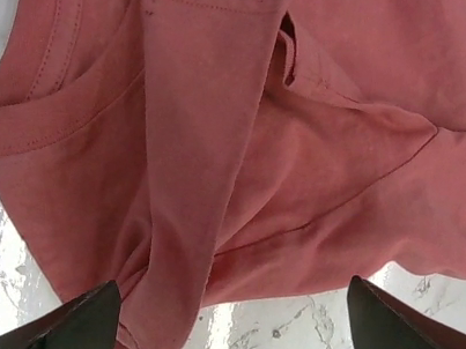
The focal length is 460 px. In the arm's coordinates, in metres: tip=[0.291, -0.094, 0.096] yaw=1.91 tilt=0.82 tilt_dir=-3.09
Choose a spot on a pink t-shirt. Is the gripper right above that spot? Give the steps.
Pink t-shirt: pixel (211, 131)
Spot straight below the gripper: (184, 257)
Offset right in the image ≈ 0.003 m
Offset up in the image ≈ 0.057 m
Image right, in the arm's axes = (cos(yaw), sin(yaw)) = (cos(1.91), sin(1.91)) = (-0.333, 0.943)
Image up, in the arm's axes = (-sin(yaw), cos(yaw)) = (-0.943, -0.333)
Move = offset right * image right + offset up * image up = 0.003 * (-0.333, 0.943) + 0.057 * (-0.943, -0.333) = (-0.055, -0.016) m
Goal = tip + move = (0.291, -0.094) + (-0.055, -0.016) = (0.236, -0.110) m
Length of the move = sqrt((-0.055)^2 + (-0.016)^2) = 0.057 m
Lined up (within 0.02 m)? 0.057 >= 0.02, so no
